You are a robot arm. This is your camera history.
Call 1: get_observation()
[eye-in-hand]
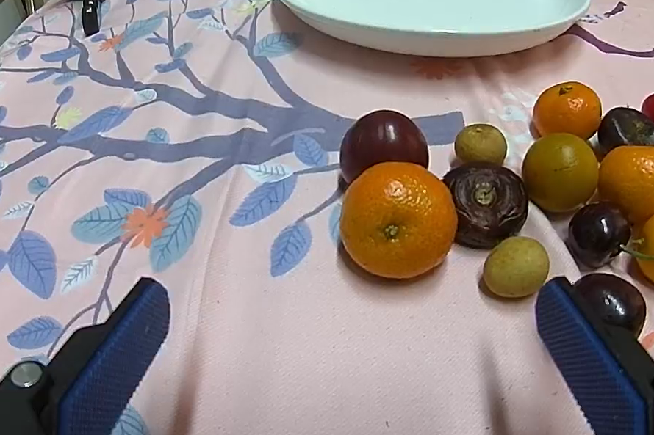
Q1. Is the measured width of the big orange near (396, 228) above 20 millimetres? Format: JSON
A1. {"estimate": true}

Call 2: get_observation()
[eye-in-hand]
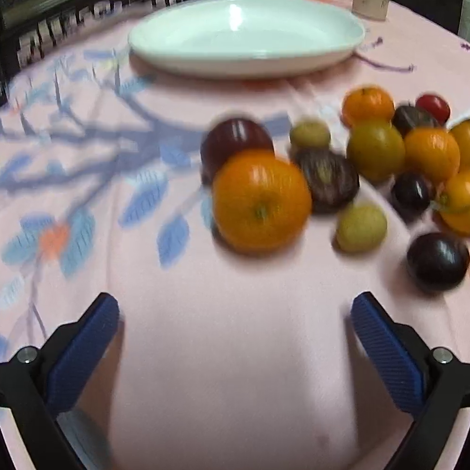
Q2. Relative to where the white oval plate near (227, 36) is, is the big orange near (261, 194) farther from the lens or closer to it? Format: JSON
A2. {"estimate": "closer"}

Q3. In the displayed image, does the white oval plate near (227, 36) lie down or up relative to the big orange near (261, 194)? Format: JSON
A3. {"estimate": "up"}

